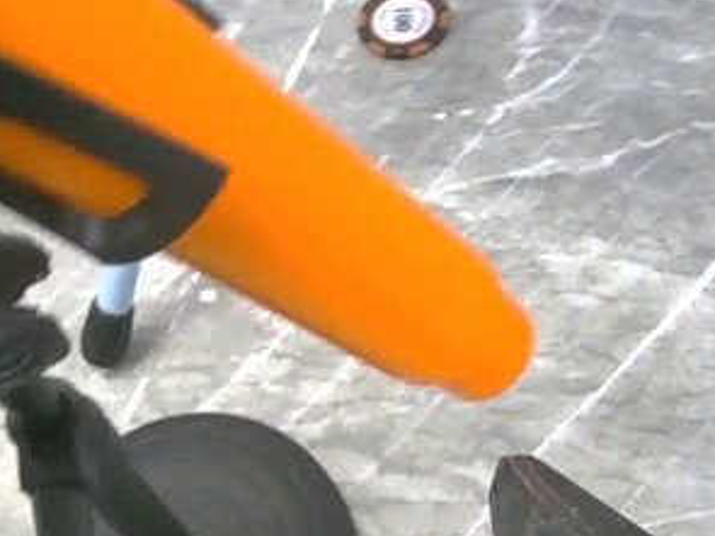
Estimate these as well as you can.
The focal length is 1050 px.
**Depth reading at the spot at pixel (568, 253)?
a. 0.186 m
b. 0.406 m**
b. 0.406 m

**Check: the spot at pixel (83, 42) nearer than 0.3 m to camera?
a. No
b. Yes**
b. Yes

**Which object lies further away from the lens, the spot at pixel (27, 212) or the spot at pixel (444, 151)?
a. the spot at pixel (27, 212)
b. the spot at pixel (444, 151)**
b. the spot at pixel (444, 151)

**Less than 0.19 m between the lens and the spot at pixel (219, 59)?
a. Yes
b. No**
a. Yes

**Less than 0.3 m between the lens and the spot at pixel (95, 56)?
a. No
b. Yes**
b. Yes

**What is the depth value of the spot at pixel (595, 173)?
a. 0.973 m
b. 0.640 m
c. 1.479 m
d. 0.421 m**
d. 0.421 m

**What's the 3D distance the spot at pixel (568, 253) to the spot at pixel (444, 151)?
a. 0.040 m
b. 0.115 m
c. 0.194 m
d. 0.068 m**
d. 0.068 m

